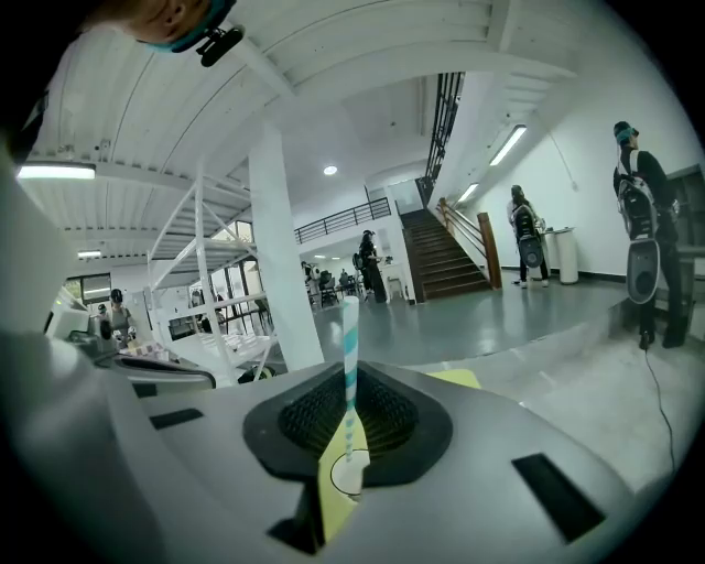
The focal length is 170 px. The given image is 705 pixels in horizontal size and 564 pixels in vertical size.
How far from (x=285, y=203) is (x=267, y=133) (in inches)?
29.72

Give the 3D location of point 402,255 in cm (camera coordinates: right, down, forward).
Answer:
(90.1, -43.8, 283.7)

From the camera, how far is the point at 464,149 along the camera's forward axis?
6.860ft

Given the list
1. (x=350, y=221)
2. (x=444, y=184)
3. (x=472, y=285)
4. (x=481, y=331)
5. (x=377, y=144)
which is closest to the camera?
(x=481, y=331)

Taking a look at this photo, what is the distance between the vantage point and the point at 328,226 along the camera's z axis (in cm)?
746.6

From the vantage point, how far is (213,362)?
979 mm

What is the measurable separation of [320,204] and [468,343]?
8.143 metres

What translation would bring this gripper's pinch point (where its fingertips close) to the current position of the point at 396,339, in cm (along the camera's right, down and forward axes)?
(47.9, 57.7, 156.5)

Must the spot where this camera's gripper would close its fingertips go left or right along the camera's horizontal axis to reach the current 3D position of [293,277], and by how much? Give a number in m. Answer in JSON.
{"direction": "left", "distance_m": 0.453}

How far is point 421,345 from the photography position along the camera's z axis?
4.650 ft

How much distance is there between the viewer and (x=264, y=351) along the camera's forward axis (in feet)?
3.776

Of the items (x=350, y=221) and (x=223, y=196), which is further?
(x=350, y=221)

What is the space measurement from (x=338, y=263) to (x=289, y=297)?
6.889 metres

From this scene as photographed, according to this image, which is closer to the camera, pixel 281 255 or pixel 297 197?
pixel 281 255

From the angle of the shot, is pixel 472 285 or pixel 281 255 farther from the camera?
pixel 472 285

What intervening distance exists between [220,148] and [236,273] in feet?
20.594

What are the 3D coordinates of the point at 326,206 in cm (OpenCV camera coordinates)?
(-118.6, -355.6, 765.3)

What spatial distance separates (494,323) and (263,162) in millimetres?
2610

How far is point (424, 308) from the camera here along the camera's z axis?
2.381 m

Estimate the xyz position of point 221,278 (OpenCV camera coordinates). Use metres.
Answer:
(-5.237, -0.076, 5.801)

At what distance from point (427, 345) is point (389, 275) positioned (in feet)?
7.529

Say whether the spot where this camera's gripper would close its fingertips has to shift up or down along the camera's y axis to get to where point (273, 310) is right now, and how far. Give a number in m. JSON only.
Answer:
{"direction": "down", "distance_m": 0.182}

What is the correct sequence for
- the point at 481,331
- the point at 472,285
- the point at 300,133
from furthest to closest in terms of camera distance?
the point at 300,133 > the point at 472,285 > the point at 481,331

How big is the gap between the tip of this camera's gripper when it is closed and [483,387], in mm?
1042

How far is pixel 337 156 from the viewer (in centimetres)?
561.5

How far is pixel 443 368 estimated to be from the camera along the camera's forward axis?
0.969m

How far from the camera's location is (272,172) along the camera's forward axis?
1232 millimetres
